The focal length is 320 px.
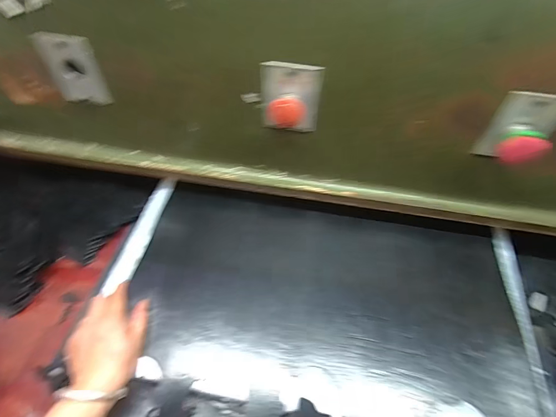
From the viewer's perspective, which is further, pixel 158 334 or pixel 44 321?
pixel 44 321

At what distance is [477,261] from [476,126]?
225mm

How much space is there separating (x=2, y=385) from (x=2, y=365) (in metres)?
0.025

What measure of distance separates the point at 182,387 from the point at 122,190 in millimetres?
352

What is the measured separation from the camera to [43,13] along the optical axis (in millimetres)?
365

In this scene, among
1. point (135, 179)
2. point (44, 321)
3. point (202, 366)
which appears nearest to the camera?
point (202, 366)

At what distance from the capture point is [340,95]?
0.408 m

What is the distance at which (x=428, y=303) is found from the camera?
0.451 metres

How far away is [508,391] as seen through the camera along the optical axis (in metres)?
0.394

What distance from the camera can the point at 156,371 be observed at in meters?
0.398

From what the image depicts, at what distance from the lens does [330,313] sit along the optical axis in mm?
446

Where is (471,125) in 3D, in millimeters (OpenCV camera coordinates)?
(232, -99, 388)

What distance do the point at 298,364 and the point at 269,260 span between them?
0.470 ft

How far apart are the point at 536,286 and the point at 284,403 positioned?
1.479ft

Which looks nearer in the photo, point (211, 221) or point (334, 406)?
point (334, 406)

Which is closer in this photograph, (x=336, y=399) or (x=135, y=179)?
(x=336, y=399)

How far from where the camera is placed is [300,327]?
0.438m

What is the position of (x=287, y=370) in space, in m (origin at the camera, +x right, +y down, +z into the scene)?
(0.012, 0.203, 0.408)

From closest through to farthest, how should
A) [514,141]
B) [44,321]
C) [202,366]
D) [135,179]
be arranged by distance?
1. [514,141]
2. [202,366]
3. [44,321]
4. [135,179]

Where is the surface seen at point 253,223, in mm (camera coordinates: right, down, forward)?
(-38, 24, 515)

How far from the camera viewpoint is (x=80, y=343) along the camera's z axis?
0.381 m

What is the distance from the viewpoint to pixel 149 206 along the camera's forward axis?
1.780 feet

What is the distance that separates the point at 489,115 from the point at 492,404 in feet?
1.119
